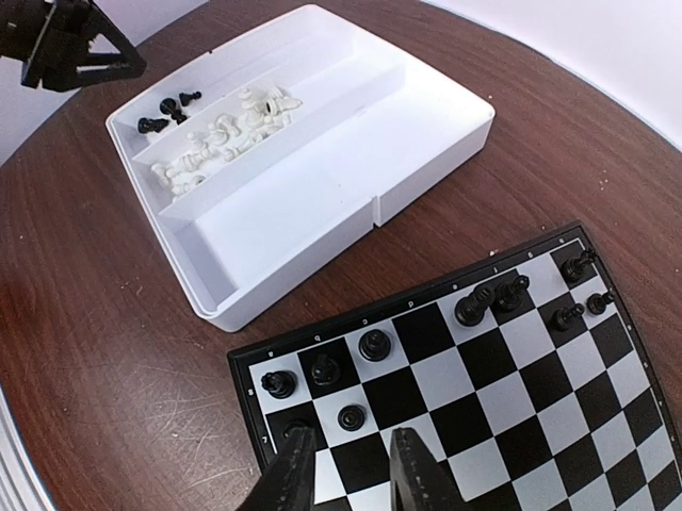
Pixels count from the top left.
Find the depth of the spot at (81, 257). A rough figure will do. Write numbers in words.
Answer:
Twenty-eight centimetres.
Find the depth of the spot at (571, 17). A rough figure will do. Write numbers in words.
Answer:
Thirty-two centimetres.
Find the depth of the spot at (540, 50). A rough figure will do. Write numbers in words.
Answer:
Thirty-nine centimetres.
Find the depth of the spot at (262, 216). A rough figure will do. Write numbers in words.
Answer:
Twenty-eight centimetres.
